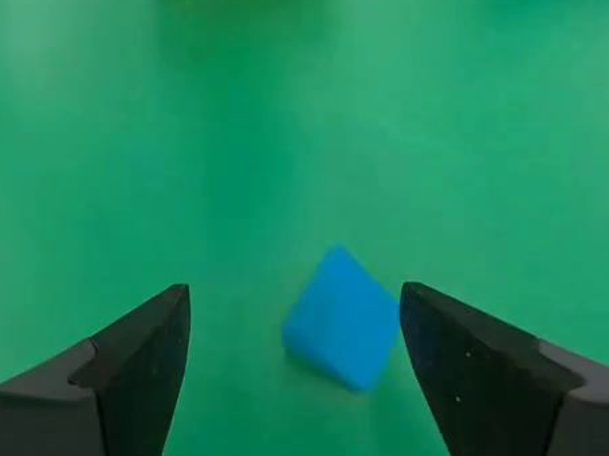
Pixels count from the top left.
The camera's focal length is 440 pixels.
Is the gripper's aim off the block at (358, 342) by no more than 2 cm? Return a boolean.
False
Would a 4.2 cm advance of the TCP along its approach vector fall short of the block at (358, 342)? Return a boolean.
False
